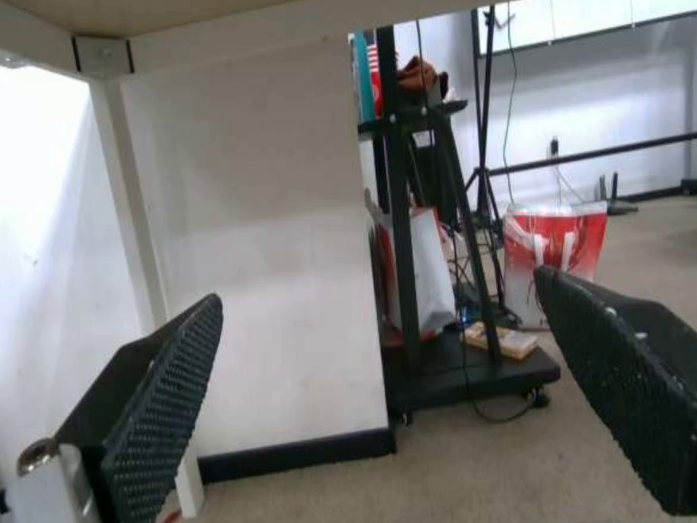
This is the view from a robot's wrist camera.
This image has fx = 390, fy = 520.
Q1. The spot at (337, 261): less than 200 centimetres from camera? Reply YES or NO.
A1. YES

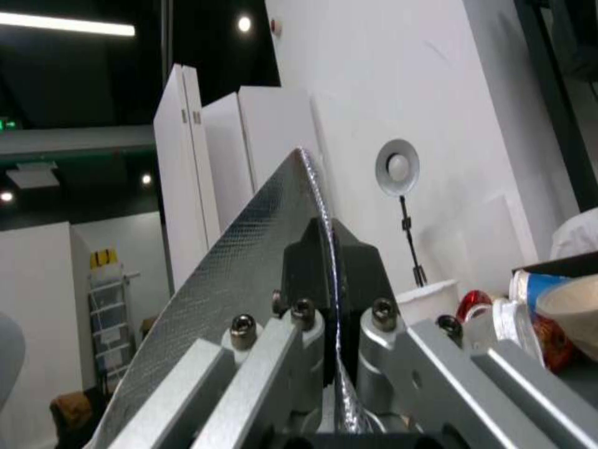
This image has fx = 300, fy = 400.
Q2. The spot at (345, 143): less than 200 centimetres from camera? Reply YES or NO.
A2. YES

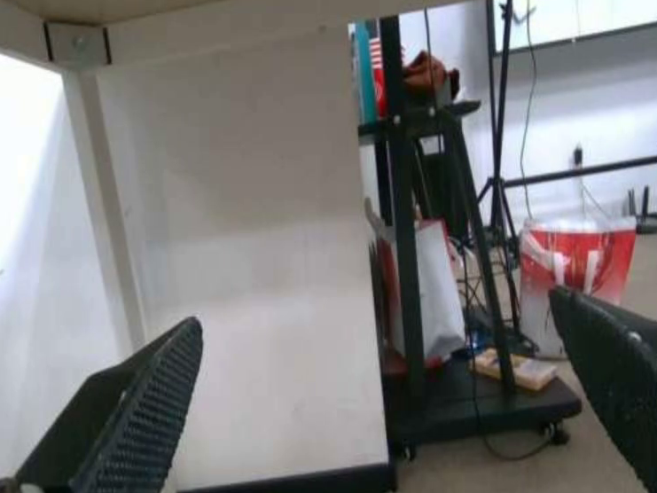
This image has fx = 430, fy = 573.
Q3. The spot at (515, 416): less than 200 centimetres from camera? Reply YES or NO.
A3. YES

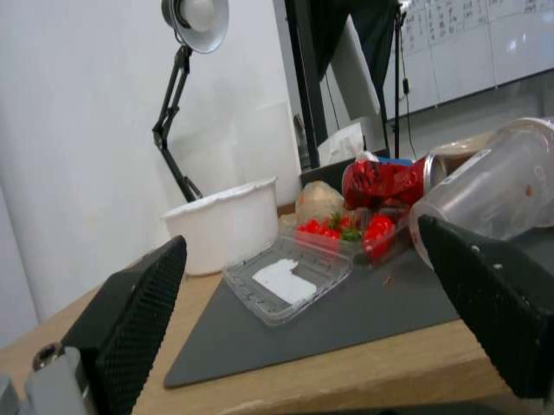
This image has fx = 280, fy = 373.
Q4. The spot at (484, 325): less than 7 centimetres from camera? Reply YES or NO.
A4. NO

